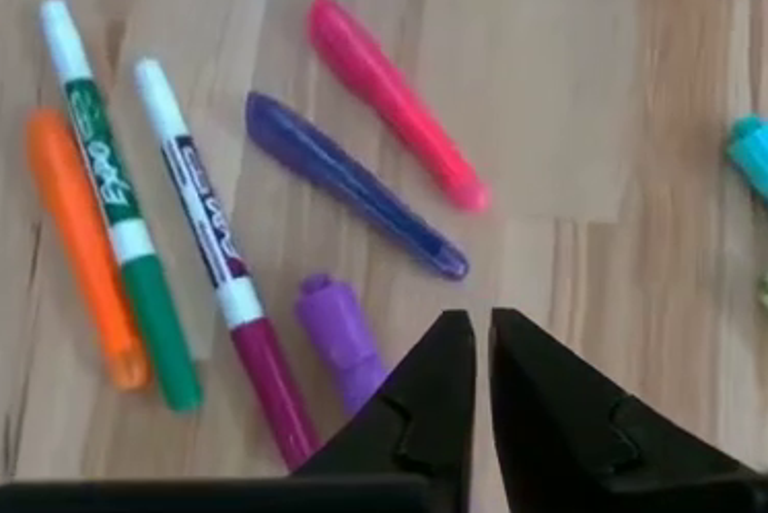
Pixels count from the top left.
Query: Is the pink marker located at <394, 99> located more than 5 cm to one side of the gripper's pointing line?
Result: no
Query: If we want the gripper closer to the purple marker located at <344, 338>, do we nudge it right or left?
Result: left
Query: Which direction in the image, down or up, should the pink marker located at <394, 99> be moved toward the purple marker located at <344, 338>?
Result: down
